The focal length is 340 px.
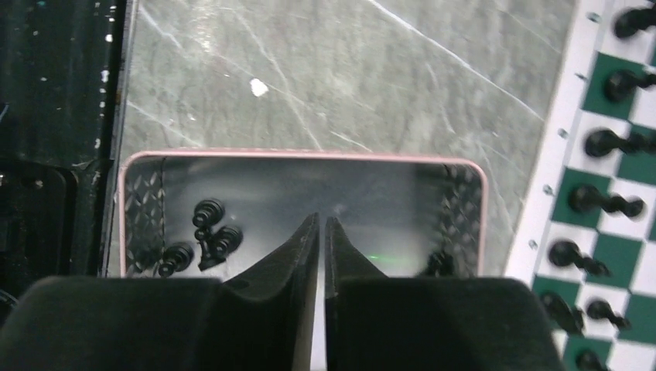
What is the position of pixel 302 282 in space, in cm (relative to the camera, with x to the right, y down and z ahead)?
(-0.8, 2.4, 8.1)

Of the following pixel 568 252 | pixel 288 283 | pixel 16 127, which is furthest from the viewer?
pixel 568 252

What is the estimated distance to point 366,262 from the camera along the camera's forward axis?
92mm

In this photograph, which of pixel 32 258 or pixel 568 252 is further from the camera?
pixel 568 252

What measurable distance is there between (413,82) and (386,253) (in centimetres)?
10.7

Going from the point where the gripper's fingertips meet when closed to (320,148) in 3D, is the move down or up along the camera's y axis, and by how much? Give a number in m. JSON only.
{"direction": "up", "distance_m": 0.040}

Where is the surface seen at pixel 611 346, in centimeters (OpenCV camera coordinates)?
(19.8, 11.6, 23.7)

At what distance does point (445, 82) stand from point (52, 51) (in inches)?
8.82

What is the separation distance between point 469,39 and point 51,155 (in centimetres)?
25.4

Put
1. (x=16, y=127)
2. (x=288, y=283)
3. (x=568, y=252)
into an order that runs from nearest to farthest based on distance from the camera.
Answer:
(x=288, y=283)
(x=16, y=127)
(x=568, y=252)

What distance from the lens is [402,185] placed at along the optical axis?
207mm

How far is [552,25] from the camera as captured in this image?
0.678ft

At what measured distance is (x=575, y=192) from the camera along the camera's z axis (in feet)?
0.714

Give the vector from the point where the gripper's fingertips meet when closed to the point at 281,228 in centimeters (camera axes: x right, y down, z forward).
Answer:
(-2.6, 0.8, 5.5)

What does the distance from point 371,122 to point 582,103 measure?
5.42 inches

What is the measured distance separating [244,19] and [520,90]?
0.568 ft

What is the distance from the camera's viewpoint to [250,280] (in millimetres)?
78

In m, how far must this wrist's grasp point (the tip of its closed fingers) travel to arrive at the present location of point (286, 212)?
0.058

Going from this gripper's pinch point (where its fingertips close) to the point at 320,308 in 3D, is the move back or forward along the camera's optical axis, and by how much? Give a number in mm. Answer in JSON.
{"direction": "back", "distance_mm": 108}

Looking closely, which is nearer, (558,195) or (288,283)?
(288,283)

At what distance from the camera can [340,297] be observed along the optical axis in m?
0.032

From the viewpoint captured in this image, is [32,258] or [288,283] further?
[32,258]

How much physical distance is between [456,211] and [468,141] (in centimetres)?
4.7

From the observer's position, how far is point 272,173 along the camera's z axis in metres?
0.199

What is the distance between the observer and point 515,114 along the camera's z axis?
0.693 ft

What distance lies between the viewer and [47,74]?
184mm

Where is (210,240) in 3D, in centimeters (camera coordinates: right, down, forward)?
(-7.1, 3.3, 19.2)
